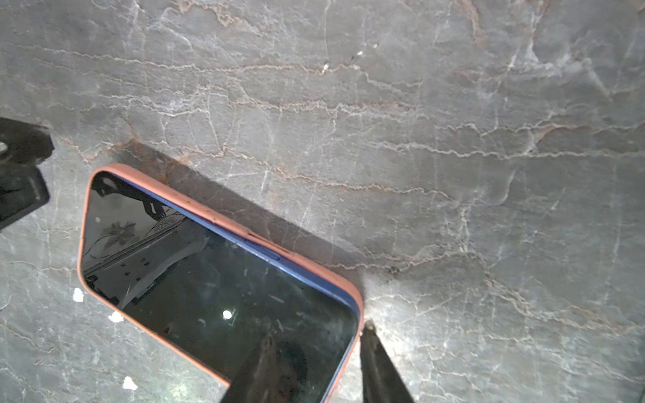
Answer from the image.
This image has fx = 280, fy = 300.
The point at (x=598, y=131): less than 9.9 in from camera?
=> Yes
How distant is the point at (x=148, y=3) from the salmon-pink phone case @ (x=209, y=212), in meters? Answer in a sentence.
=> Going straight from the salmon-pink phone case @ (x=209, y=212) to the point at (x=148, y=3) covers 0.104 m.
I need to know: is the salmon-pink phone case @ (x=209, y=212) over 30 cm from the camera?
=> No
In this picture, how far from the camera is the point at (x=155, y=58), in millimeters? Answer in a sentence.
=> The camera sees the point at (x=155, y=58) at a depth of 139 mm.
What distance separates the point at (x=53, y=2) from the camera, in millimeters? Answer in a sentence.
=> The point at (x=53, y=2) lies at roughly 147 mm from the camera.
